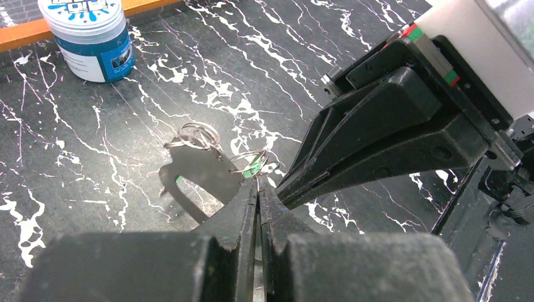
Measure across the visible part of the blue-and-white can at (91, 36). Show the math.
Physical size ~ 6.0 cm
Edge pixels: (58, 44), (126, 29)
Size in the image = sqrt((126 - 58)**2 + (44 - 29)**2) = 70 px
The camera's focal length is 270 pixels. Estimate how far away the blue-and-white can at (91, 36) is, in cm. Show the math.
Distance from the camera = focal length * physical size / size in the image = 270 * 6.0 / 70 = 23.1 cm
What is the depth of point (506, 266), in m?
0.295
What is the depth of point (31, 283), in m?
0.030
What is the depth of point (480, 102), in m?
0.115
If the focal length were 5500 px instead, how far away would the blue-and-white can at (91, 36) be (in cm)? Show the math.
Distance from the camera = focal length * physical size / size in the image = 5500 * 6.0 / 70 = 471.4 cm
